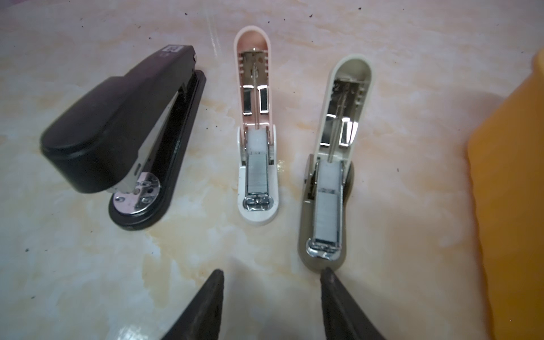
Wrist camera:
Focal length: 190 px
Looking at the picture, is the black stapler at pixel 123,132 down or up from the olive stapler at pixel 329,188? Just say which. Format: JSON

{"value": "up"}

On the image's horizontal axis, does the black stapler at pixel 123,132 fall left or right of the olive stapler at pixel 329,188? Format: JSON

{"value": "left"}

Relative to the black stapler at pixel 123,132, tell me if the pink stapler at pixel 257,147 is right or left in the image. Format: JSON

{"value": "right"}

